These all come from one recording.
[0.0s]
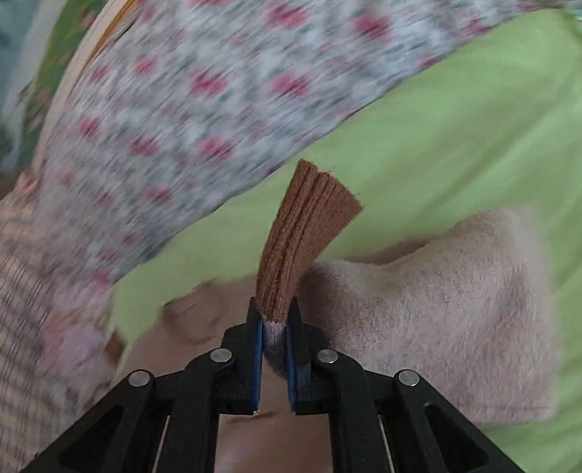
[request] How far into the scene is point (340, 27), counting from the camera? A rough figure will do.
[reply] About 26 centimeters
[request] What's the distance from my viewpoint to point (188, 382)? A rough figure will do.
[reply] About 6 centimeters
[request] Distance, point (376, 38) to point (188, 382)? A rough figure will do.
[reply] About 40 centimeters
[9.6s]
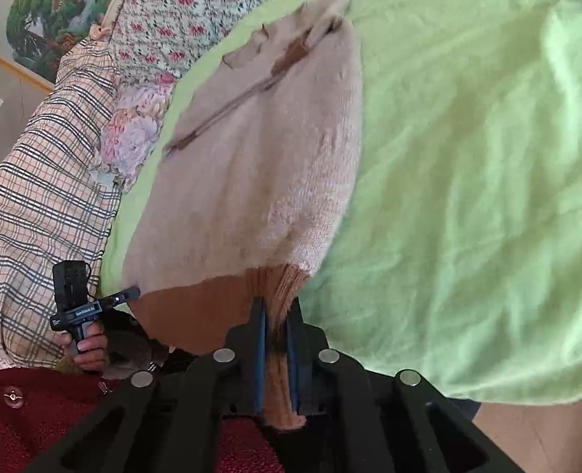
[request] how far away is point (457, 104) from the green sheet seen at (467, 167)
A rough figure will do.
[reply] About 4 centimeters
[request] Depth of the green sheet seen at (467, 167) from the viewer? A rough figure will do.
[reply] About 8 centimeters
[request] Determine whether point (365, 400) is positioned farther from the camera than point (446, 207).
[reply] Nope
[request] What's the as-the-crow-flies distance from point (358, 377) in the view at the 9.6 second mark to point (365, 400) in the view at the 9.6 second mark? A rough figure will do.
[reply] About 1 centimeter
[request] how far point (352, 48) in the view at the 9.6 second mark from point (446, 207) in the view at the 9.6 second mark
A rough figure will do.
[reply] About 17 centimeters
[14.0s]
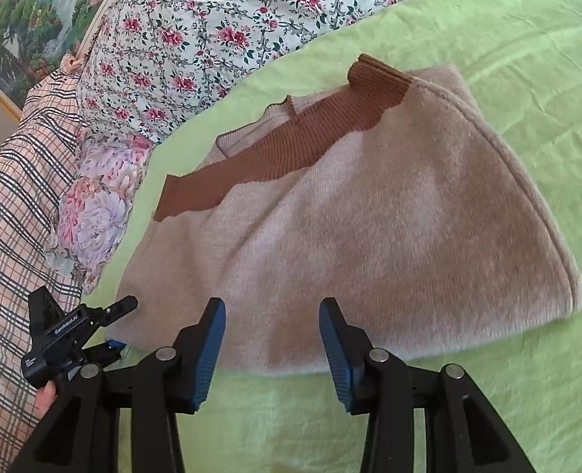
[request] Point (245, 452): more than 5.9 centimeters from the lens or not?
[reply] Yep
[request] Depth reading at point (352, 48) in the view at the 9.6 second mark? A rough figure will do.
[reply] About 18 centimeters
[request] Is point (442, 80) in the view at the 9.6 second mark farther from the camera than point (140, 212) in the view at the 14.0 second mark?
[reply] Nope
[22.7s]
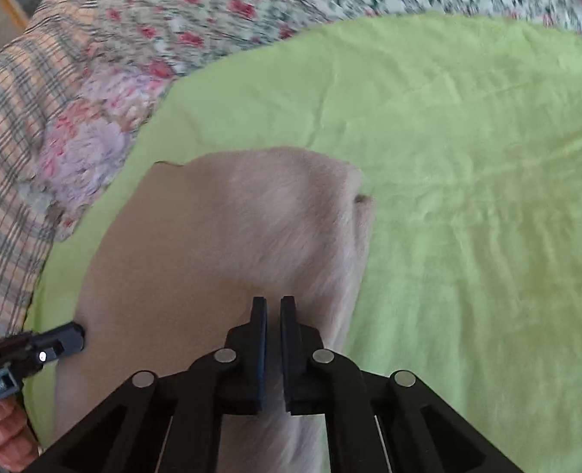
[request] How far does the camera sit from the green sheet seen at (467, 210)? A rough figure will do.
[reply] About 15 centimeters
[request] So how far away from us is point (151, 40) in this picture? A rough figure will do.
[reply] About 37 centimeters
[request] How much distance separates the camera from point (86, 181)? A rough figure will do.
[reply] About 40 centimeters
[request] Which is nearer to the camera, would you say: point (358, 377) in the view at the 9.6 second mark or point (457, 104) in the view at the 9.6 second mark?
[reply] Point (358, 377) in the view at the 9.6 second mark
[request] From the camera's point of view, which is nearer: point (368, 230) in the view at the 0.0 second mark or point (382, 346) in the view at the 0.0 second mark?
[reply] Point (382, 346) in the view at the 0.0 second mark
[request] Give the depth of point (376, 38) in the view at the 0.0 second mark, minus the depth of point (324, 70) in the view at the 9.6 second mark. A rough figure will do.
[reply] 8 centimeters
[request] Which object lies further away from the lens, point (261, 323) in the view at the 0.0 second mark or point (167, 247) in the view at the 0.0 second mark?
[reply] Point (167, 247) in the view at the 0.0 second mark
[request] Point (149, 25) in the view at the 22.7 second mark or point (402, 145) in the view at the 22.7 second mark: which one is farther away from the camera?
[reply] Point (149, 25) in the view at the 22.7 second mark
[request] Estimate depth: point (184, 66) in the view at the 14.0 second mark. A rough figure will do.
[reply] About 39 centimeters
